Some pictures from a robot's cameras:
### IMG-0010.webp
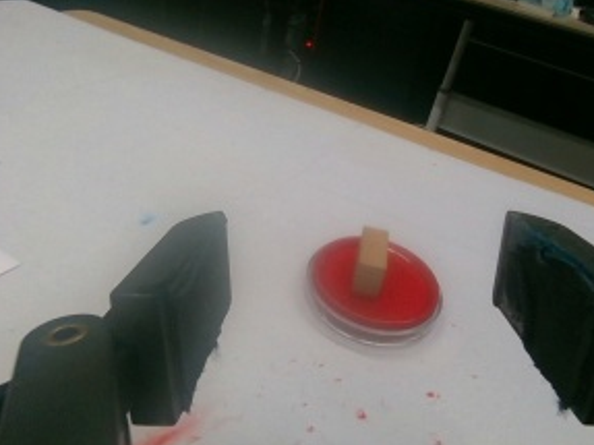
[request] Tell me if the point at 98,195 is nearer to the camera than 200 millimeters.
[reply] no
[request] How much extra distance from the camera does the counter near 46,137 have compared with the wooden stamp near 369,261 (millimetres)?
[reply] around 125 millimeters
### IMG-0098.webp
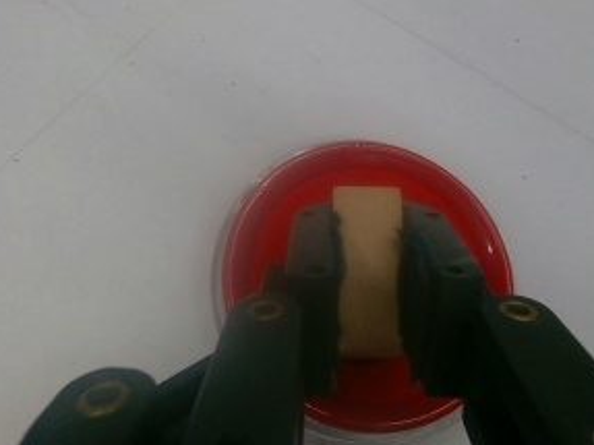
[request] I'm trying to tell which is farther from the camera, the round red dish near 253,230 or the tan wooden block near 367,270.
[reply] the round red dish
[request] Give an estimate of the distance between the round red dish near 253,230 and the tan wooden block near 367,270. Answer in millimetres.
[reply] around 35 millimeters
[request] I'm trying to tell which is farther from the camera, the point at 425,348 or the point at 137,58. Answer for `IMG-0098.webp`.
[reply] the point at 137,58
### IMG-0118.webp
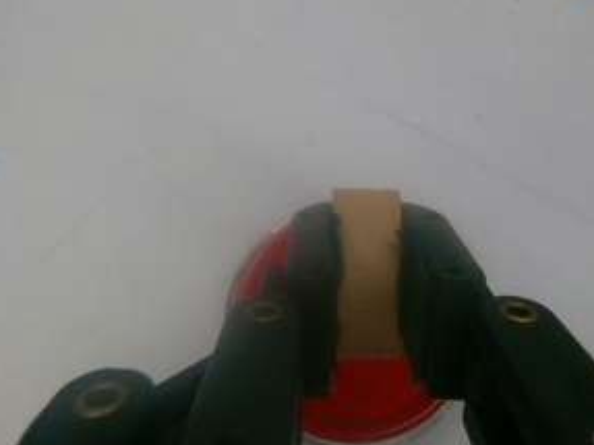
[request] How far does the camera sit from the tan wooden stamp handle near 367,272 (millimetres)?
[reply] around 94 millimeters
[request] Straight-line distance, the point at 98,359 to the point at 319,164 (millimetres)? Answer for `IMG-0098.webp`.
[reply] around 76 millimeters
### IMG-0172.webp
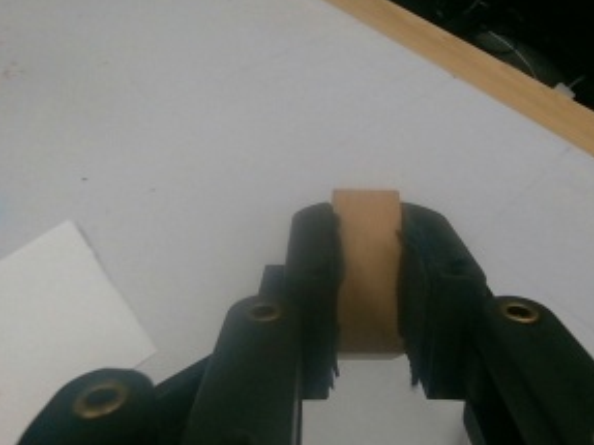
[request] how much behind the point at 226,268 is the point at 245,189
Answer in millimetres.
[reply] around 40 millimeters
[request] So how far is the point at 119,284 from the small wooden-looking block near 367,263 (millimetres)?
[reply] around 197 millimeters
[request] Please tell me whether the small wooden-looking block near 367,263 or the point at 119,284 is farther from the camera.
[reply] the point at 119,284
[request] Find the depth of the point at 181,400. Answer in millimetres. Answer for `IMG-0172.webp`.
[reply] around 66 millimeters
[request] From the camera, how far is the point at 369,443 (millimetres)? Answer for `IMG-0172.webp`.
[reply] around 205 millimeters
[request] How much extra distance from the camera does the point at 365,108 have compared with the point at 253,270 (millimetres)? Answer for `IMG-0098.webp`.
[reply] around 39 millimeters
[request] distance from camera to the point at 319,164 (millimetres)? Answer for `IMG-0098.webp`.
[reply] around 123 millimeters
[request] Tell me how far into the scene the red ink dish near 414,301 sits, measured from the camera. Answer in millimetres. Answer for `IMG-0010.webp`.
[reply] around 249 millimeters
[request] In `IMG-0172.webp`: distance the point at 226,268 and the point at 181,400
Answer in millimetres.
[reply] around 198 millimeters
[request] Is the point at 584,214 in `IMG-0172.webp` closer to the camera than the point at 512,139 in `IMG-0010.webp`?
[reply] yes
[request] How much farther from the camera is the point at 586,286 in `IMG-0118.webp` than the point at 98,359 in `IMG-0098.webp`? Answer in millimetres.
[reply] 49 millimeters
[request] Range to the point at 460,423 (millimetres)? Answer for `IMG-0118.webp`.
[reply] around 141 millimeters
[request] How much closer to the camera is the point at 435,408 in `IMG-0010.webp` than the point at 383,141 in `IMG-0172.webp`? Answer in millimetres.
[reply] 130 millimeters
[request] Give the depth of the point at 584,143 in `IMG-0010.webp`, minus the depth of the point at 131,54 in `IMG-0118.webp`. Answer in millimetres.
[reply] 1246 millimeters
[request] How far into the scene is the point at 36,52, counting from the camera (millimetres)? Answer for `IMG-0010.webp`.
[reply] around 497 millimeters
